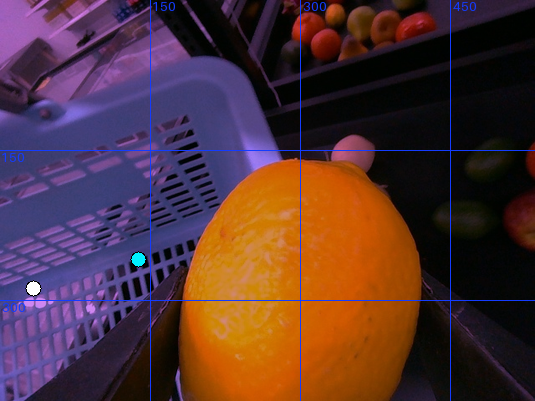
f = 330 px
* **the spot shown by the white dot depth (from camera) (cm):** 34.4
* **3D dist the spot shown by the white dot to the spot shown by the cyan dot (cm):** 11.1
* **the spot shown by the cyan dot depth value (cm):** 35.5
